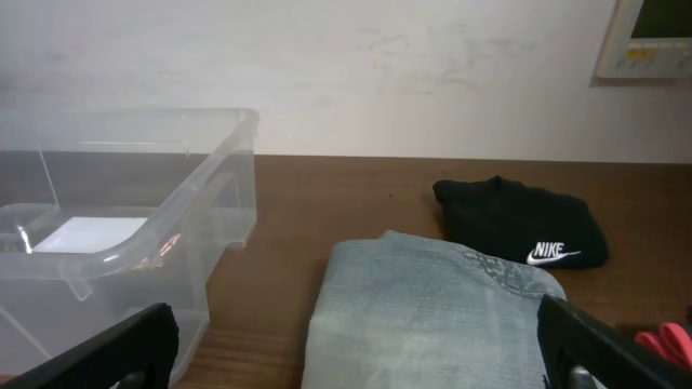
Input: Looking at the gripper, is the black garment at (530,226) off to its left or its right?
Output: right
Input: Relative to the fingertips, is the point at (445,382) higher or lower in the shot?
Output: lower
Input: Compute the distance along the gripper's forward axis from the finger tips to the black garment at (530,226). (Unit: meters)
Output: 0.26
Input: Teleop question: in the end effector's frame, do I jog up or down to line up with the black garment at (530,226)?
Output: down
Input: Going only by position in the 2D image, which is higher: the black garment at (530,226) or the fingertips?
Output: the black garment at (530,226)
